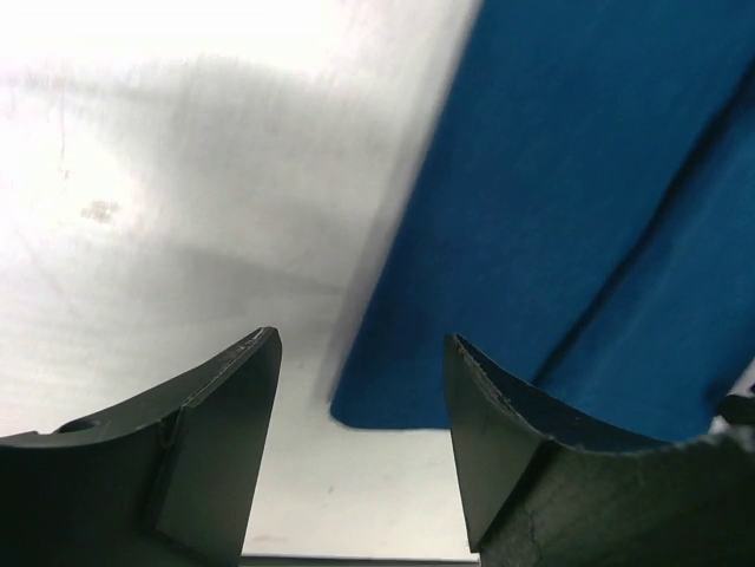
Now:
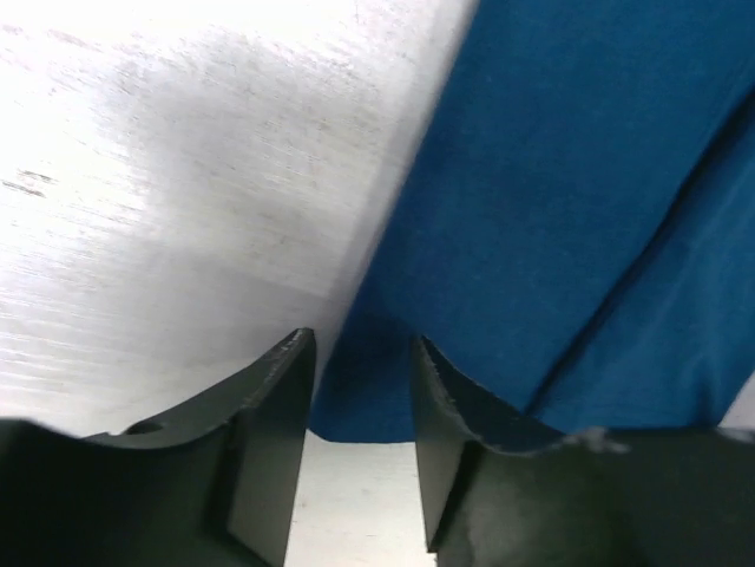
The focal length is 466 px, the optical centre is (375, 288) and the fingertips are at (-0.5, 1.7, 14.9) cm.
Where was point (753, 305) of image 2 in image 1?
[751, 297]
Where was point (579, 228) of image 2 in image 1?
[572, 231]
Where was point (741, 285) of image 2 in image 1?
[736, 276]
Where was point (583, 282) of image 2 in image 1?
[577, 280]
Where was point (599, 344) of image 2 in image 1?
[590, 335]
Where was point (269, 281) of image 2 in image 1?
[287, 274]
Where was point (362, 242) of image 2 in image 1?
[380, 235]
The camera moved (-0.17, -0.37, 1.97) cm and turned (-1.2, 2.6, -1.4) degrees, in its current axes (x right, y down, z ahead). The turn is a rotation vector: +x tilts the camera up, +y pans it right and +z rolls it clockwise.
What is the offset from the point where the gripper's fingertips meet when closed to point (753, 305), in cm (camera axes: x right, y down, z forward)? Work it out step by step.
Same point in image 1: (751, 297)
Lens distortion: small
Without the rotation = (751, 297) rotated by (1.2, -2.6, 1.4) degrees = (717, 296)
Shift in x = 717 − 753 = -36 px
Pixels from centre = 717 − 375 = 342 px
Depth = (focal length × move right − pixels from centre × move ahead) / shift = (466 × (-0.17) − 342 × 1.97) / (-36) = (-79.22 − 673.74) / (-36) = -752.96 / (-36) = 20.9 cm
Right of the camera ≈ 17.2 cm
Down from the camera ≈ 0.8 cm
From the fingertips = (right, down, depth) − fingertips = (17.2, 0.8, 20.9) − (-0.5, 1.7, 14.9) = (17.7, -0.9, 6.0) cm
Between the fingers? no
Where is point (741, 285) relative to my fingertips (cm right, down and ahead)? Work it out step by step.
Same point in image 1: (736, 276)
Lens distortion: small
Without the rotation = (736, 276) rotated by (1.2, -2.6, 1.4) degrees = (704, 275)
Shift in x = 704 − 741 = -37 px
Pixels from centre = 704 − 375 = 329 px
Depth = (focal length × move right − pixels from centre × move ahead) / shift = (466 × (-0.17) − 329 × 1.97) / (-37) = (-79.22 − 648.13) / (-37) = -727.35 / (-37) = 19.7 cm
Right of the camera ≈ 15.8 cm
Down from the camera ≈ -0.2 cm
From the fingertips = (right, down, depth) − fingertips = (15.8, -0.2, 19.7) − (-0.5, 1.7, 14.9) = (16.3, -1.9, 4.8) cm
Between the fingers? no
